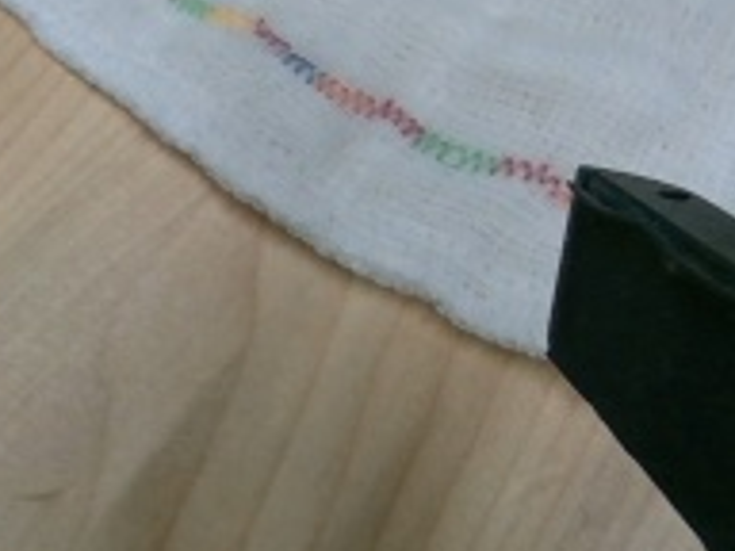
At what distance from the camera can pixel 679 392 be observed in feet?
0.277

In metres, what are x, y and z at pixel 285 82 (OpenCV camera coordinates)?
(-0.016, -0.038, 0.161)

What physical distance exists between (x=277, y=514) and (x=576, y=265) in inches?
2.47

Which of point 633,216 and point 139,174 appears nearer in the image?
point 633,216

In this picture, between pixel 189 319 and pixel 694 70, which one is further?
pixel 694 70

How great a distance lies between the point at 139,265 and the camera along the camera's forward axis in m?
0.143

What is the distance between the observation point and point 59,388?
0.437 ft

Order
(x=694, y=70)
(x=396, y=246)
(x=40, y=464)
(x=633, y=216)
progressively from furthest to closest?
(x=694, y=70), (x=396, y=246), (x=40, y=464), (x=633, y=216)

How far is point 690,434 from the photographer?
0.275 ft

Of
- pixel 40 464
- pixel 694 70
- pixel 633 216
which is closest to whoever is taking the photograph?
pixel 633 216

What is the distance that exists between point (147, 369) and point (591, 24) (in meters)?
0.109

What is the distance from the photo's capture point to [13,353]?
0.135 metres

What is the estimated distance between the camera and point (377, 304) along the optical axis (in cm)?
14.5

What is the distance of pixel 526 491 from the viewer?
0.135 metres

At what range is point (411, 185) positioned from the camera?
0.155 m

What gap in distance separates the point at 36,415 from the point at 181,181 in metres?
0.050

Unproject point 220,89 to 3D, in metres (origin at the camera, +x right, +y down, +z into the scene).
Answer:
(-0.029, -0.036, 0.160)

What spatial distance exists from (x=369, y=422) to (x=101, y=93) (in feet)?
0.268

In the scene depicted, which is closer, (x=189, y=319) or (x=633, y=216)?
(x=633, y=216)

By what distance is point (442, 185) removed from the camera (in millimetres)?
155

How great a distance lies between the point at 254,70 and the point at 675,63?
3.16 inches

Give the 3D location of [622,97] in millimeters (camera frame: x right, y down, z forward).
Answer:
(46, -34, 166)

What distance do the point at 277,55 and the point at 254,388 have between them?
0.068 metres
